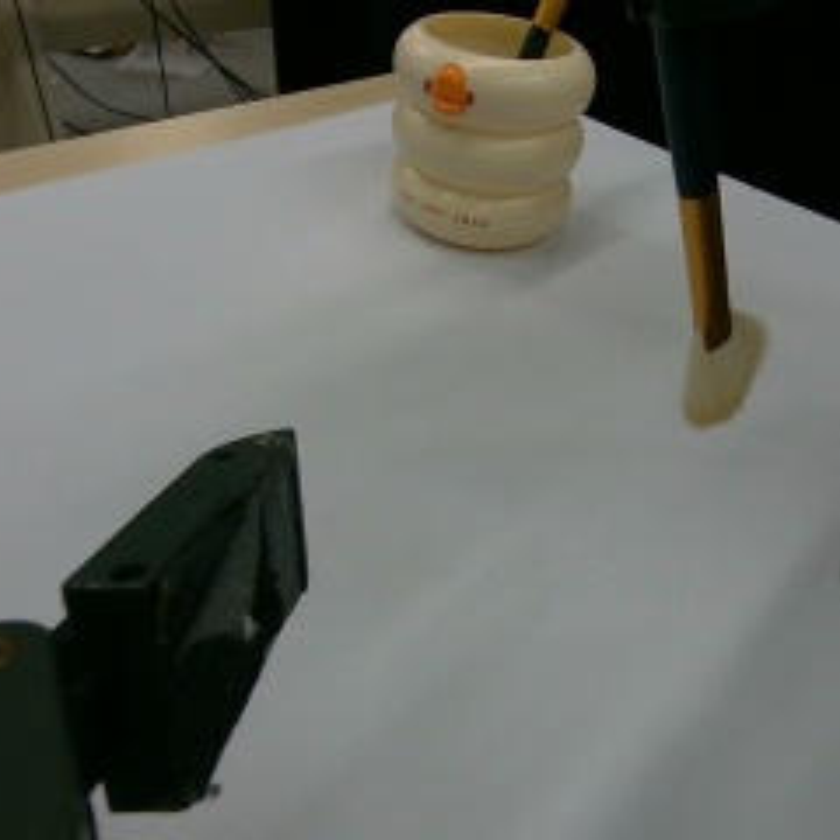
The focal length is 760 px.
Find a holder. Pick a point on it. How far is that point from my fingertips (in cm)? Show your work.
Where the fingertips would meet: at (582, 470), depth: about 11.4 cm
Holder: at (495, 124), depth: about 36.5 cm
Ahead = object depth - fingertip depth = 36.5 - 11.4 = 25.1 cm
Right of the fingertips: about -2.1 cm
Down from the fingertips: about -15.0 cm
Distance = sqrt(ahead^2 + right^2 + down^2) = sqrt(25.1^2 + (-2.1)^2 + (-15.0)^2) = 29.3 cm
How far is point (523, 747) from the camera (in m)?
0.214
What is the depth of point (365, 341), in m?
0.344
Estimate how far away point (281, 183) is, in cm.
44.8
